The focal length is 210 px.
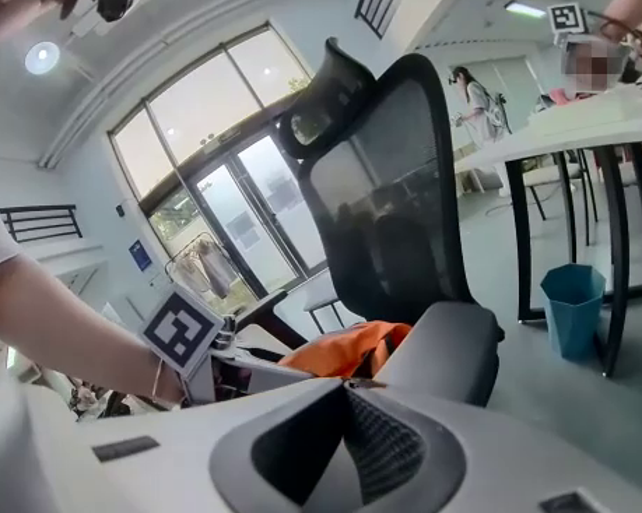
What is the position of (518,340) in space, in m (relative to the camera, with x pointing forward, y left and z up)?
(0.615, -0.809, -0.336)

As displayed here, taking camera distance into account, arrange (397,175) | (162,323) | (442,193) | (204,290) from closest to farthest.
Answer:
1. (162,323)
2. (442,193)
3. (397,175)
4. (204,290)

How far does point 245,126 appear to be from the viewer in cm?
291.6

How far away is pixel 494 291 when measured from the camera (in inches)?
36.98

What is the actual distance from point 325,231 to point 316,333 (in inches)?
51.24

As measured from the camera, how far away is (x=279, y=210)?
10.605 ft

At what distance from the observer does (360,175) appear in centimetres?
47.1

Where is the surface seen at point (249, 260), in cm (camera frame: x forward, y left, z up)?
(332.6, 113.7, -5.9)

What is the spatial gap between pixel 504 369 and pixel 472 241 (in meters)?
1.33

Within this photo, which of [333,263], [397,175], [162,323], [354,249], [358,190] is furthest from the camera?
[333,263]

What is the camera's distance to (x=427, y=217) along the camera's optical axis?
0.35 meters

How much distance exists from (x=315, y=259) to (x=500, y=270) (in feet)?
8.66

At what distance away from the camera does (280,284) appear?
341.8 cm

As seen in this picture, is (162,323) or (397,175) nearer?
(162,323)

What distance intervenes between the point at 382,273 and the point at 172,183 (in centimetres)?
375.8

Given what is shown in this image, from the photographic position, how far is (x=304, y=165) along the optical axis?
654 millimetres

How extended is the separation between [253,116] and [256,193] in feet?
3.90

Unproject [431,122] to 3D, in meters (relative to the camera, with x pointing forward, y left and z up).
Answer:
(0.289, -0.173, 0.223)

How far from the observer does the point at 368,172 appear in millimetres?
446

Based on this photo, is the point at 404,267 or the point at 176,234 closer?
the point at 404,267

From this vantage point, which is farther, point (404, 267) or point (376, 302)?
point (376, 302)

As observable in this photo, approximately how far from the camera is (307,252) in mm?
3374

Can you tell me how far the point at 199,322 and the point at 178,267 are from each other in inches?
137.18
